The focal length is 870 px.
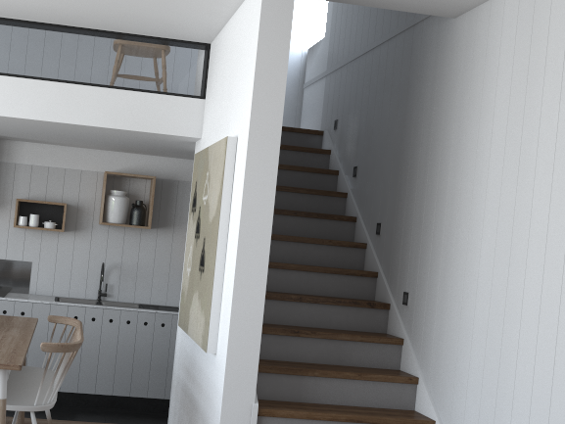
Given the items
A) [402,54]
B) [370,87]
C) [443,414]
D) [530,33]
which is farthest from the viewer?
[370,87]

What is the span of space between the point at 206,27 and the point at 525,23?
7.42 feet

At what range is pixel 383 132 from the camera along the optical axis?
6.15 meters

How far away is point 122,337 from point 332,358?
277 centimetres

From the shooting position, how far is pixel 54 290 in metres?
7.85

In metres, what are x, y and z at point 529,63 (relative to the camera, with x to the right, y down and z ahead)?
(1.16, -0.71, 4.30)

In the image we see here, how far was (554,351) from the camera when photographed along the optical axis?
3.81 meters

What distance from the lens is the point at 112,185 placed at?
7994 mm

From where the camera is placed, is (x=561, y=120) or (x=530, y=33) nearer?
(x=561, y=120)

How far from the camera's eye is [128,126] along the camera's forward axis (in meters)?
6.16

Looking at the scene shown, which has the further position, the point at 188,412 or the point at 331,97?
the point at 331,97

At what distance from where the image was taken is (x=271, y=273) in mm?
5739

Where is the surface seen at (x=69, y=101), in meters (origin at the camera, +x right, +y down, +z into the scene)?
(-1.52, -0.79, 6.06)

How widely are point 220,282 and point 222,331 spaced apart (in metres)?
0.29

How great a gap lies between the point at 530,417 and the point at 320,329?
1711 mm

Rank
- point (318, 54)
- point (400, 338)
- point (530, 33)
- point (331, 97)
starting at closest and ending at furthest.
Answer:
point (530, 33) → point (400, 338) → point (331, 97) → point (318, 54)

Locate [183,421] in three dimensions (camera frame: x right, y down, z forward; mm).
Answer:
(-659, 1405, 5743)

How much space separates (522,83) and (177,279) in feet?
14.9

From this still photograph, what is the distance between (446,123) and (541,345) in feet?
5.43

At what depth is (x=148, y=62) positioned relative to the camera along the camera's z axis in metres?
6.27

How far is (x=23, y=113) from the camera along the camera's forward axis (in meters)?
5.98

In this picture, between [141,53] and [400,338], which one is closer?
[400,338]

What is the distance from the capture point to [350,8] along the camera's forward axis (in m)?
7.24
